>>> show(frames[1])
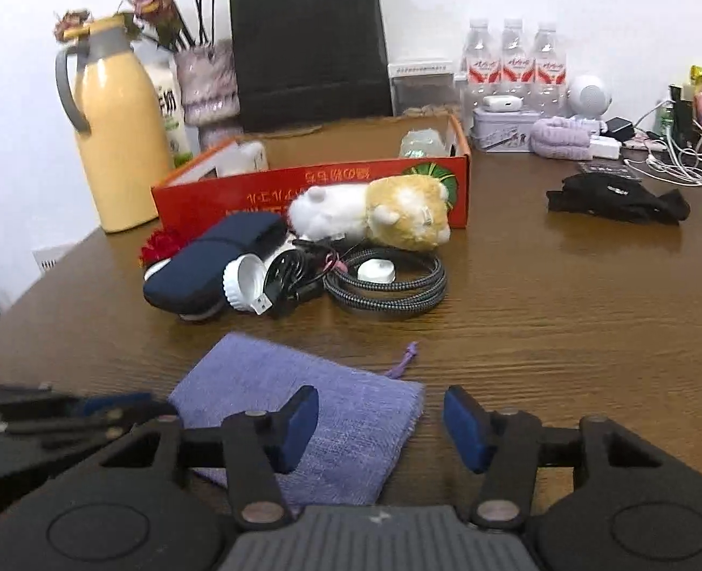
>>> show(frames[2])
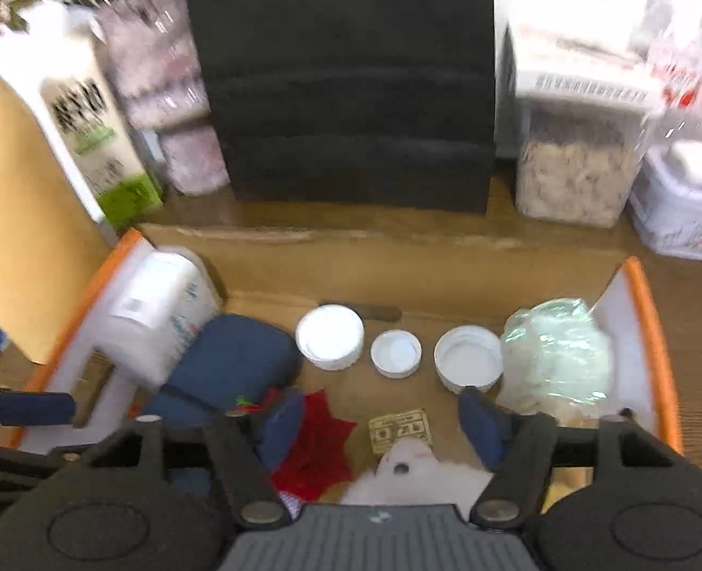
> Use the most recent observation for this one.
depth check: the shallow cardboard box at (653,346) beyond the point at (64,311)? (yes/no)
No.
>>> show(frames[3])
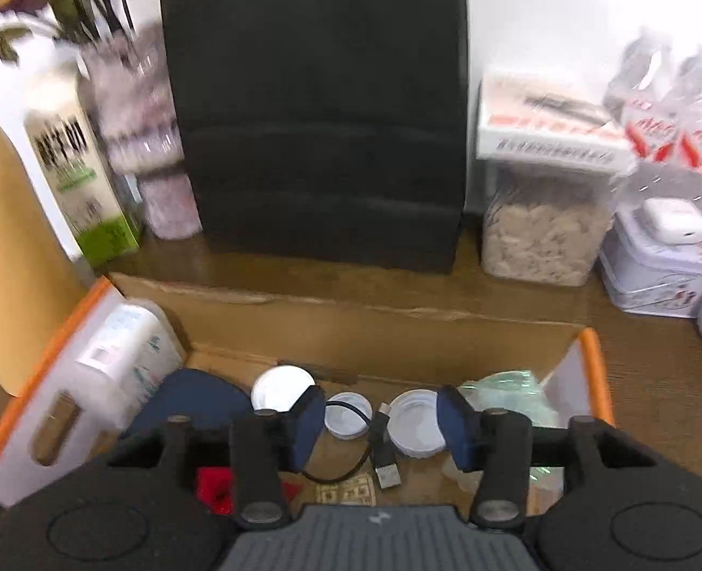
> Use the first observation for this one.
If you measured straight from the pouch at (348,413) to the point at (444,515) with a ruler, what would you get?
Approx. 14.3 cm.
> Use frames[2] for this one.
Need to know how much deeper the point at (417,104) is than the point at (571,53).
Approx. 7.3 cm.
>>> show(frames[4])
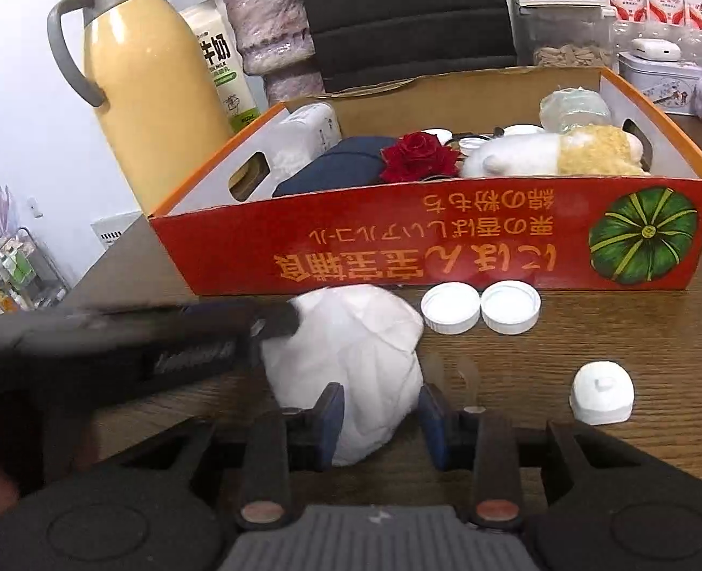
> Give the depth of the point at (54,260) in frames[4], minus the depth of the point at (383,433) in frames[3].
115.4 cm.
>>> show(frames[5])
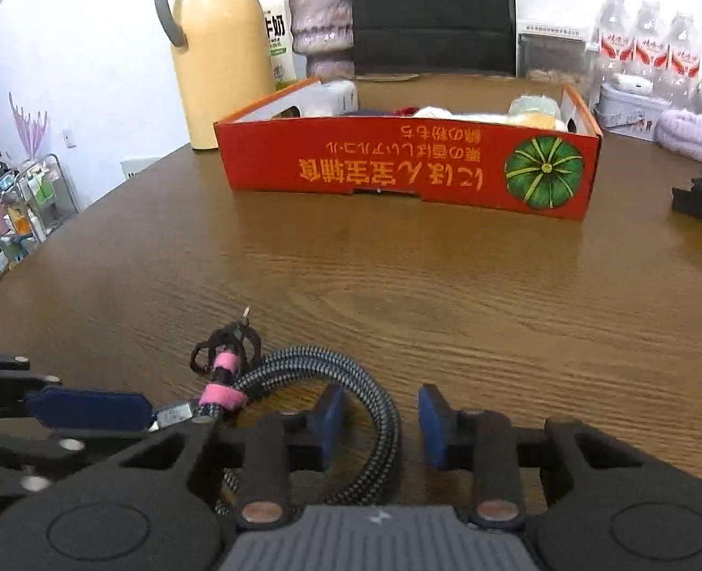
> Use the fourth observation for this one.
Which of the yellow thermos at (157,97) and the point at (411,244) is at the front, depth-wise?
The point at (411,244).
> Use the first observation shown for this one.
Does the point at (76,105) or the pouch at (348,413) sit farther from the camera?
The point at (76,105).
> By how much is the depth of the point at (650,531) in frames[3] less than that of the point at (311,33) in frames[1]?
50.5 cm.
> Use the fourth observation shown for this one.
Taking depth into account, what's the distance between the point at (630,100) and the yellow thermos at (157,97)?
Approx. 41.3 cm.
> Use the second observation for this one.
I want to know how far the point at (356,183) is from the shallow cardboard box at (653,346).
Approx. 27.2 cm.
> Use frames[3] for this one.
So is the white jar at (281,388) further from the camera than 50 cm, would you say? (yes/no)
No.
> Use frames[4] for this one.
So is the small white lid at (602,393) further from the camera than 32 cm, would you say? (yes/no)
No.
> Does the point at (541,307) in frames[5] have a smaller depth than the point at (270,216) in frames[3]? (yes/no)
Yes.
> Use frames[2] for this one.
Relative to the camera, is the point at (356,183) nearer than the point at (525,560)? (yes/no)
No.
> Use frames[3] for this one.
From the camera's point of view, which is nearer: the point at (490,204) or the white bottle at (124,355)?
The white bottle at (124,355).
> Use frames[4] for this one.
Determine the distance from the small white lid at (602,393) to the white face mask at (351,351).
Approx. 10.4 cm.
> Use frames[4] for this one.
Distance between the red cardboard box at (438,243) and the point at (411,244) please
Approx. 1.3 cm.
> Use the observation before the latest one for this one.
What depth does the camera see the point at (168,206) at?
Approx. 25.1 cm.
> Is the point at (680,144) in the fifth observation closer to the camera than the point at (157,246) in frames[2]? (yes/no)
No.
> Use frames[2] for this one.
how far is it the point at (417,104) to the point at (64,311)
Approx. 32.6 cm.
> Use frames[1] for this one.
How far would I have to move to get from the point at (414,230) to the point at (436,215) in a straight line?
Approx. 1.9 cm.
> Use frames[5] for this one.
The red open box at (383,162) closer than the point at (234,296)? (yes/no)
No.
